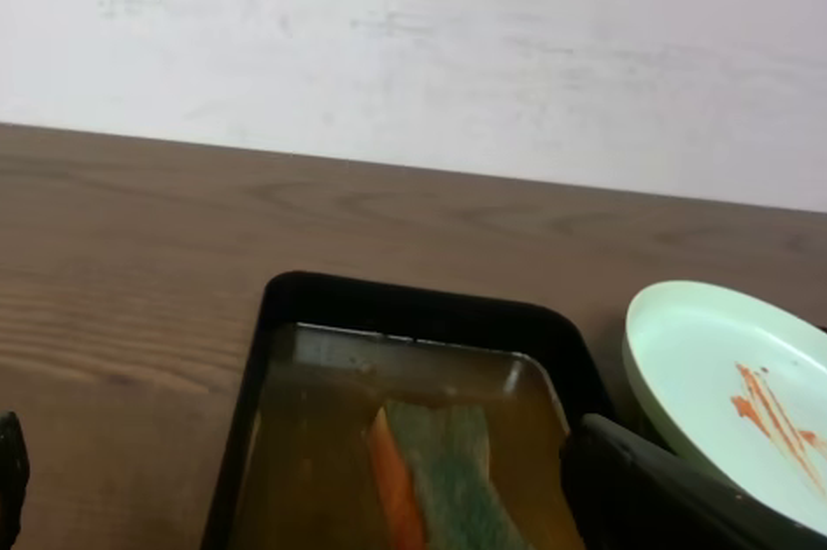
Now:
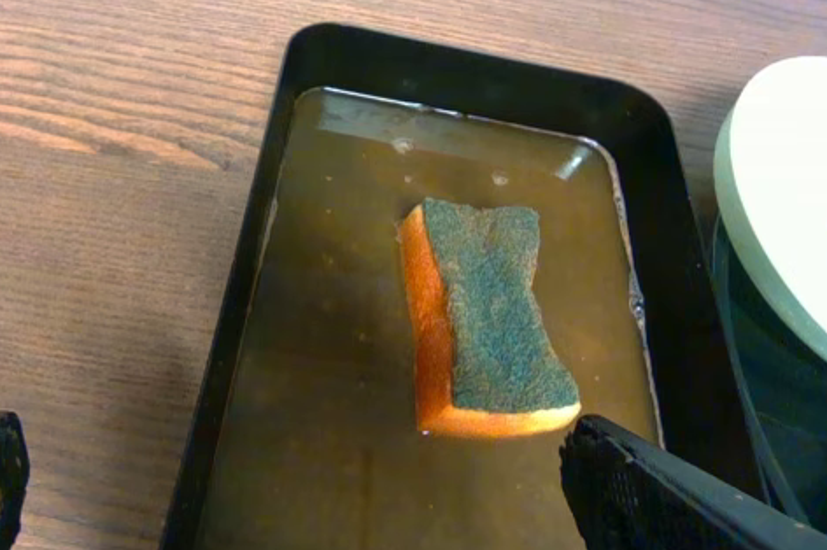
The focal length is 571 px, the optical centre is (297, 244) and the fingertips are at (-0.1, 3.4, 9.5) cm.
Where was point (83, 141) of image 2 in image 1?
[91, 373]
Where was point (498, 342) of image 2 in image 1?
[464, 522]
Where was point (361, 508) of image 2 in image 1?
out of view
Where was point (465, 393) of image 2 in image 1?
out of view
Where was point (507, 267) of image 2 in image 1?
[463, 456]
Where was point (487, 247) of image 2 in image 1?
[445, 440]
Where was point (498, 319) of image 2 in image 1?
[462, 502]
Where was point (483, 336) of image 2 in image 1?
[450, 518]
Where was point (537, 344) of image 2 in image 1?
[497, 520]
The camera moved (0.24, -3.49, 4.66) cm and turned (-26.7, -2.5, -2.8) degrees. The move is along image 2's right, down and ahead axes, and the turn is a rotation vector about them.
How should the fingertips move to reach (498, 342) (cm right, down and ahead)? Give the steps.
In image 1: (464, 522)
Lens distortion: small
Corrected for the turn = (464, 522) rotated by (26.7, 2.5, 2.8) degrees = (466, 246)
Shift in y = 246 − 342 = -96 px
Pixels from centre = 246 − 244 = 2 px
Depth = (focal length × move down − pixels from centre × move ahead) ÷ shift = (571 × (-3.49) − 2 × 4.66) ÷ (-96) = (-1992.79 − 9.32) ÷ (-96) = -2002.11 ÷ (-96) = 20.9 cm
Right of the camera = (x − centre x) × depth ÷ focal length = (498 − 297) × 20.9 ÷ 571 = 7.4 cm
Down from the camera = (y − centre y) × depth ÷ focal length = (342 − 244) × 20.9 ÷ 571 = 3.6 cm
Offset = (right, down, depth) − fingertips = (7.4, 3.6, 20.9) − (-0.1, 3.4, 9.5) = (7.5, 0.2, 11.4) cm
Is that point where the fingertips would close? no
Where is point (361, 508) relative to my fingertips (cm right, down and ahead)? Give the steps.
In image 1: out of view, so can't triangulate
Depth ≈ 20.3 cm
Right of the camera = (x − centre x) × depth ÷ focal length = (361 − 297) × 20.3 ÷ 571 = 2.3 cm
Down from the camera = (y − centre y) × depth ÷ focal length = (508 − 244) × 20.3 ÷ 571 = 9.4 cm
Offset = (right, down, depth) − fingertips = (2.3, 9.4, 20.3) − (-0.1, 3.4, 9.5) = (2.4, 6.0, 10.8) cm
Is that point where the fingertips would close? no
